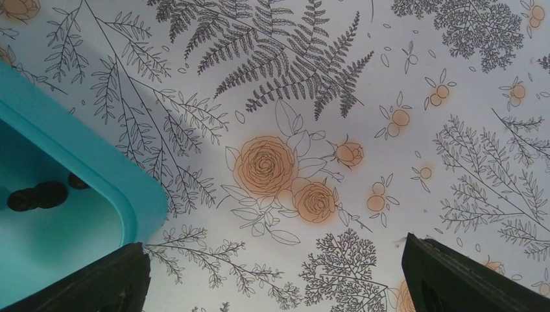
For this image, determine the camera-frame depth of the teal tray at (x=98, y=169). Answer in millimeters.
about 123 mm
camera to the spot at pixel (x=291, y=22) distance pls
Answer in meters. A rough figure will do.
about 0.18 m
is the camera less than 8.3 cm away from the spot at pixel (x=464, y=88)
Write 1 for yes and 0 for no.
0
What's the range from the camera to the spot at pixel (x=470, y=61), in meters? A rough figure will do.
about 0.20 m
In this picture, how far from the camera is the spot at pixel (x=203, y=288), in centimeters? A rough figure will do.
about 18 cm
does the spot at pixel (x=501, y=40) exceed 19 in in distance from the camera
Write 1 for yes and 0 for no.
0
